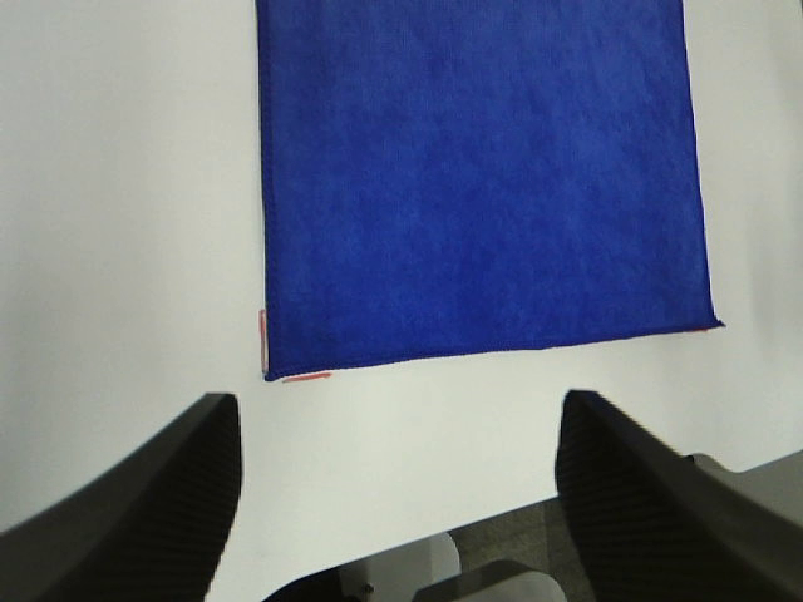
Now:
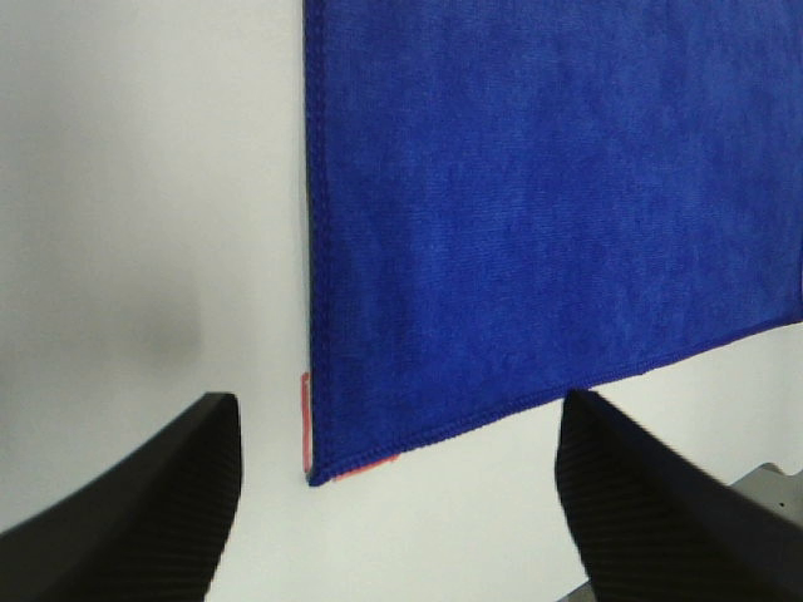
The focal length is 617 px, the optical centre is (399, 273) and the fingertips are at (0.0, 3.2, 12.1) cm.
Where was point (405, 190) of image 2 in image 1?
[328, 203]
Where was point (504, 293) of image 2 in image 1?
[408, 275]
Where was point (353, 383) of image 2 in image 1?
[294, 318]
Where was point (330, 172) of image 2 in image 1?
[276, 190]
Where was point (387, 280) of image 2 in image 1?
[316, 257]
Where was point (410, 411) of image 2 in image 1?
[337, 344]
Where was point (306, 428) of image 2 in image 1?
[263, 344]
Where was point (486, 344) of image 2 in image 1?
[395, 308]
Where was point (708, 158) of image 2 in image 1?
[585, 195]
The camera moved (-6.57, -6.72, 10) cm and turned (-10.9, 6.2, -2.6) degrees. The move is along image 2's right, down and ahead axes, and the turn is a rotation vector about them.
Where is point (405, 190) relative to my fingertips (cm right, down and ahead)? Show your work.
In image 1: (328, 203)
Lens distortion: small
Without the rotation = (328, 203) rotated by (10.9, -6.2, 2.6) degrees = (261, 72)
Parallax in x = 261 - 405 = -144 px
Pixels from centre = 261 - 399 = -138 px
Depth = (focal length × move right - pixels from centre × move ahead) / parallax = (617 × (-6.57) - (-138) × 10) / (-144) = (-4053.69 - (-1380)) / (-144) = -2673.69 / (-144) = 18.6 cm
Right of the camera = (x - centre x) × depth / focal length = (405 - 399) × 18.6 / 617 = 0.2 cm
Down from the camera = (y - centre y) × depth / focal length = (190 - 273) × 18.6 / 617 = -2.5 cm
From the fingertips = (right, down, depth) - fingertips = (0.2, -2.5, 18.6) - (0.0, 3.2, 12.1) = (0.2, -5.7, 6.5) cm
Between the fingers? no
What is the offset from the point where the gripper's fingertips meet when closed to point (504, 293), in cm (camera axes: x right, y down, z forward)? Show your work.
In image 1: (408, 275)
Lens distortion: small
Without the rotation = (408, 275) rotated by (10.9, -6.2, 2.6) degrees = (343, 155)
Parallax in x = 343 - 504 = -161 px
Pixels from centre = 343 - 399 = -56 px
Depth = (focal length × move right - pixels from centre × move ahead) / parallax = (617 × (-6.57) - (-56) × 10) / (-161) = (-4053.69 - (-560)) / (-161) = -3493.69 / (-161) = 21.7 cm
Right of the camera = (x - centre x) × depth / focal length = (504 - 399) × 21.7 / 617 = 3.7 cm
Down from the camera = (y - centre y) × depth / focal length = (293 - 273) × 21.7 / 617 = 0.7 cm
From the fingertips = (right, down, depth) - fingertips = (3.7, 0.7, 21.7) - (0.0, 3.2, 12.1) = (3.7, -2.5, 9.6) cm
Between the fingers? no
